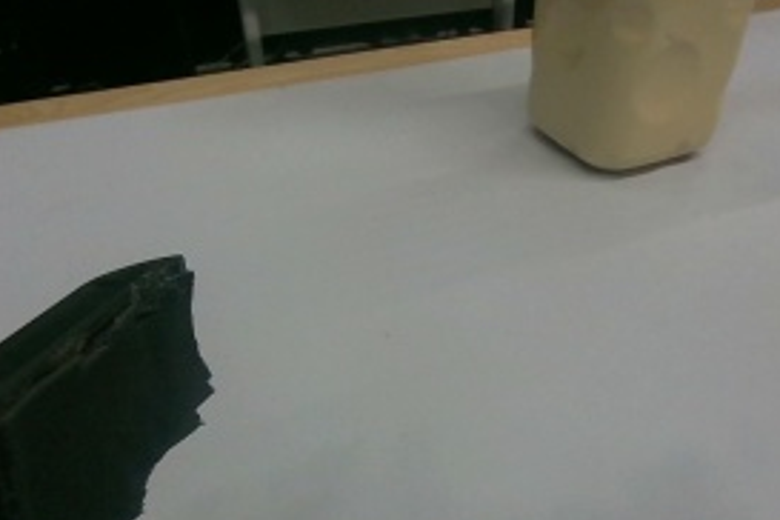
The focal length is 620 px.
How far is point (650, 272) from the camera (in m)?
0.256
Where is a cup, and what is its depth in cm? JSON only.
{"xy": [641, 38], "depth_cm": 27.1}
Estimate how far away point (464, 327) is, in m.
0.229
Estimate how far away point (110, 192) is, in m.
0.301
